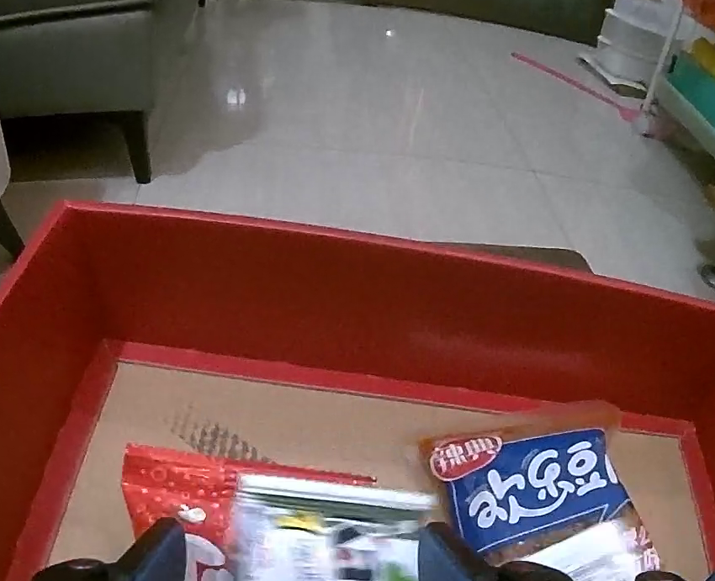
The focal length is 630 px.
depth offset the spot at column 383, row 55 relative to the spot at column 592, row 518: 109 cm
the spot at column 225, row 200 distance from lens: 80 cm
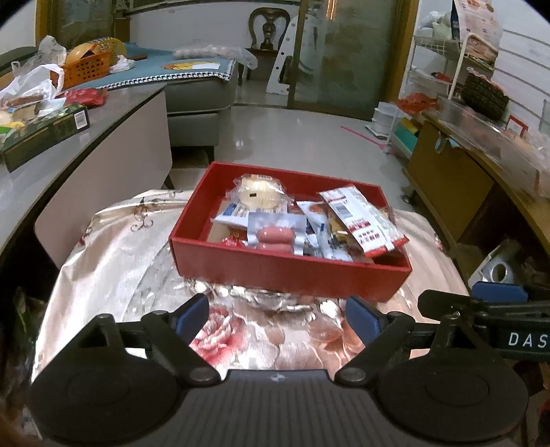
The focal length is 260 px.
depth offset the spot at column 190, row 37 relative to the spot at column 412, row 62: 112 cm
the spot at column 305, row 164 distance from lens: 111 cm
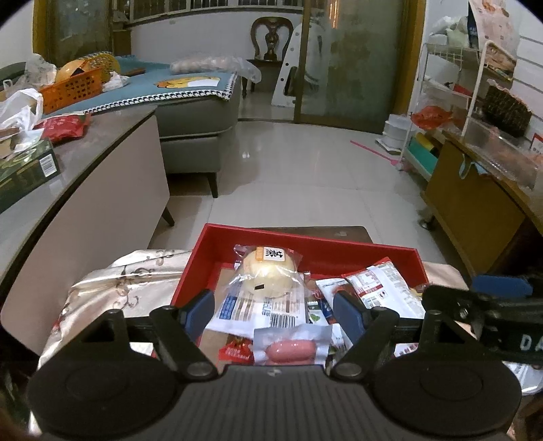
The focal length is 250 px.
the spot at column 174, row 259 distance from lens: 34 cm
